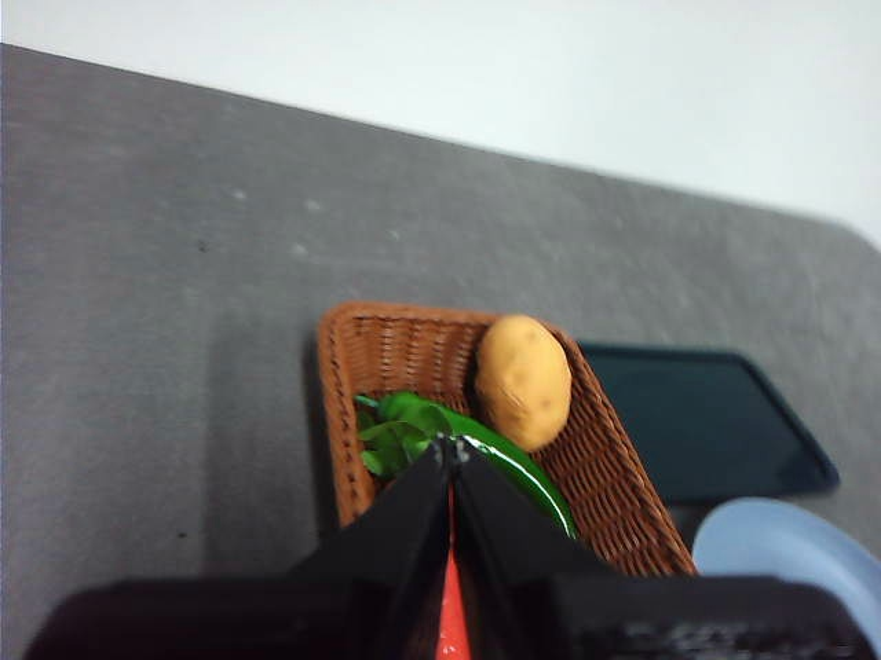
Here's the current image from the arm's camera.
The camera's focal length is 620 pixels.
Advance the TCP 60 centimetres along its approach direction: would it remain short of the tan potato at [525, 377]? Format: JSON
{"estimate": false}
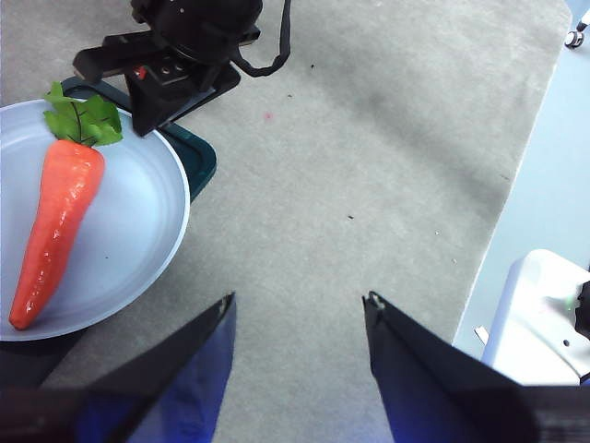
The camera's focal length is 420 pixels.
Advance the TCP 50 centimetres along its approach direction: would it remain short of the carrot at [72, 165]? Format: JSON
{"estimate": false}
